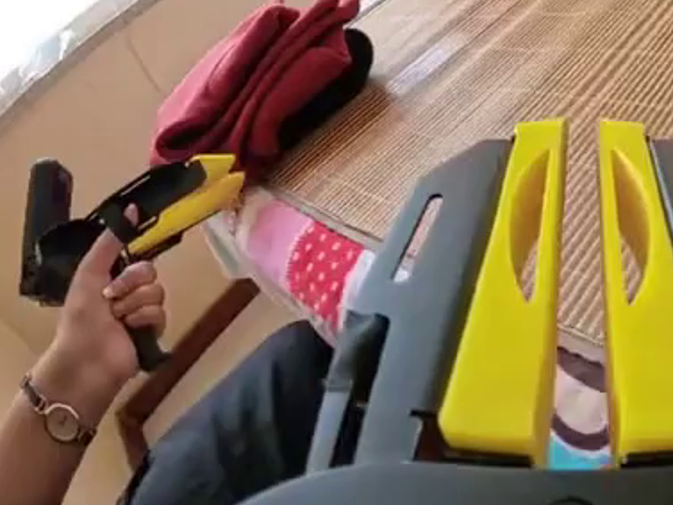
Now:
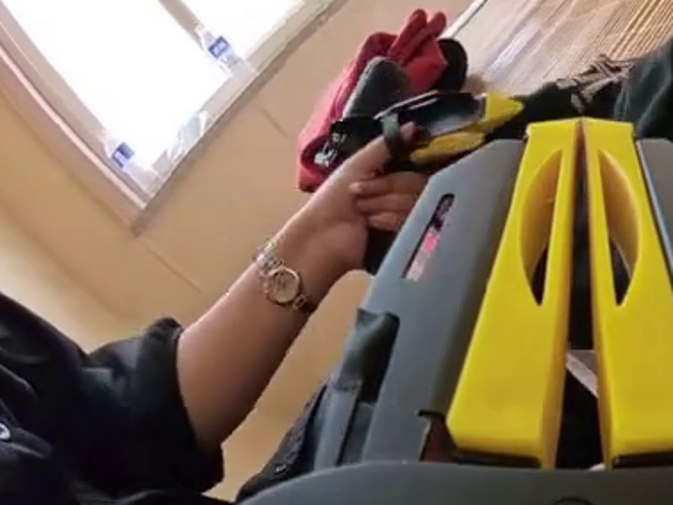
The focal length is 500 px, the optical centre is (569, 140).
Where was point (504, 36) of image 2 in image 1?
[419, 40]
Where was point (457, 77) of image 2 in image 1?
[357, 79]
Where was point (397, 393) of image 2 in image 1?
on the gripper
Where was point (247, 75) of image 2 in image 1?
[123, 0]
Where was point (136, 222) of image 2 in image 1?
out of view
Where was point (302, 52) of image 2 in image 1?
out of view
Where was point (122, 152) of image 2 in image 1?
out of view
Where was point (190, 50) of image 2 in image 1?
out of view
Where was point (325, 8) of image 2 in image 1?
out of view
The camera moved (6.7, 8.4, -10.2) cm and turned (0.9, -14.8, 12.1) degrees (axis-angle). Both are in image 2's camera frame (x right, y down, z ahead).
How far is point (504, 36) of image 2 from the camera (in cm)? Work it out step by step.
Same point in image 1: (419, 40)
Lens distortion: small
Corrected for the turn = (419, 40) rotated by (-0.9, 14.8, -12.1) degrees = (536, 71)
Disparity in y = 71 - 36 = 35 px
Pixels from centre = 71 - 140 = -69 px
Depth = (focal length * move down - pixels from centre * move ahead) / disparity = (500 * 8.4 - (-69) * (-10.2)) / 35 = (4200 - 703.8) / 35 = 3496.2 / 35 = 99.9 cm
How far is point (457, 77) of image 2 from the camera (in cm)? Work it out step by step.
Same point in image 1: (357, 79)
Lens distortion: too large to triangulate
Estimated depth: about 94.1 cm
